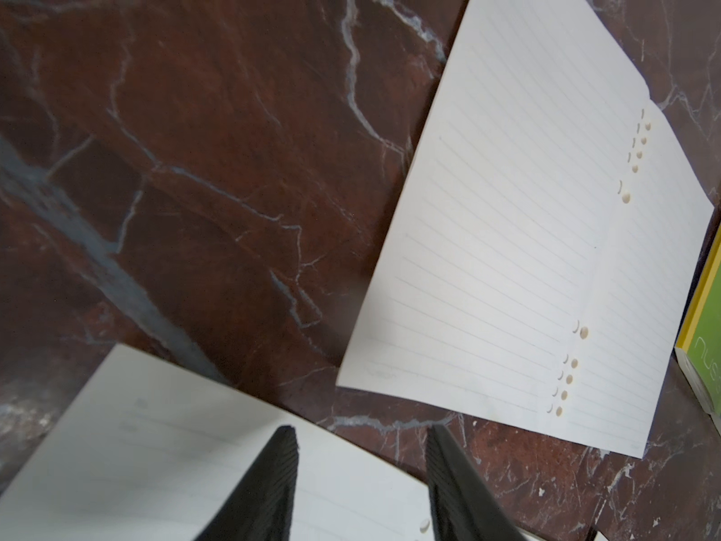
Of right or left, which half of the picture contains the notebook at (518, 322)?
Answer:
right
Which image half, left or right, should the arm drop a lid in so it shares a side with the part of the green cover at (714, 352)?
Answer:
right
